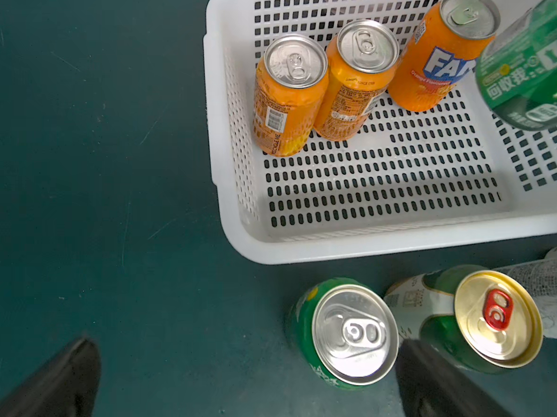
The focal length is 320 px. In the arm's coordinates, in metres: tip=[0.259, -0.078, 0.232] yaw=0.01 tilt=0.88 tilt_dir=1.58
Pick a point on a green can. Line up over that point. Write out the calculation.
Green can: at (343, 333)
Going straight down, the gripper lands at: (248, 334)
Gap right in the image ≈ 0.059 m
Gap up in the image ≈ 0.003 m
Image right, in the arm's axes = (cos(yaw), sin(yaw)) = (cos(0.01), sin(0.01)) = (1.000, 0.010)
Image up, in the arm's axes = (-sin(yaw), cos(yaw)) = (-0.010, 1.000)
Move = gap right × image right + gap up × image up = 0.059 × (1.000, 0.010) + 0.003 × (-0.010, 1.000) = (0.059, 0.004) m
Target = tip + move = (0.259, -0.078) + (0.059, 0.004) = (0.318, -0.074) m
Distance to move = √(0.059² + 0.004²) = 0.059 m
Lined up to begin with (within 0.02 m)? 0.059 ≥ 0.02, so no
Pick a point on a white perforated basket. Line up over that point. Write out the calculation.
White perforated basket: at (437, 178)
Going straight down, the gripper lands at: (248, 334)
Gap right in the image ≈ 0.210 m
Gap up in the image ≈ 0.147 m
Image right, in the arm's axes = (cos(yaw), sin(yaw)) = (cos(0.01), sin(0.01)) = (1.000, 0.010)
Image up, in the arm's axes = (-sin(yaw), cos(yaw)) = (-0.010, 1.000)
Move = gap right × image right + gap up × image up = 0.210 × (1.000, 0.010) + 0.147 × (-0.010, 1.000) = (0.209, 0.149) m
Target = tip + move = (0.259, -0.078) + (0.209, 0.149) = (0.468, 0.071) m
Distance to move = √(0.209² + 0.149²) = 0.257 m
Lined up to begin with (within 0.02 m)? 0.257 ≥ 0.02, so no
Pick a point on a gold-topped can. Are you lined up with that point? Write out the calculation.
Gold-topped can: at (462, 308)
Going straight down, the gripper lands at: (248, 334)
Gap right in the image ≈ 0.139 m
Gap up in the image ≈ 0.017 m
Image right, in the arm's axes = (cos(yaw), sin(yaw)) = (cos(0.01), sin(0.01)) = (1.000, 0.010)
Image up, in the arm's axes = (-sin(yaw), cos(yaw)) = (-0.010, 1.000)
Move = gap right × image right + gap up × image up = 0.139 × (1.000, 0.010) + 0.017 × (-0.010, 1.000) = (0.139, 0.018) m
Target = tip + move = (0.259, -0.078) + (0.139, 0.018) = (0.398, -0.060) m
Distance to move = √(0.139² + 0.018²) = 0.140 m
Lined up (within 0.02 m)? 0.140 ≥ 0.02, so no
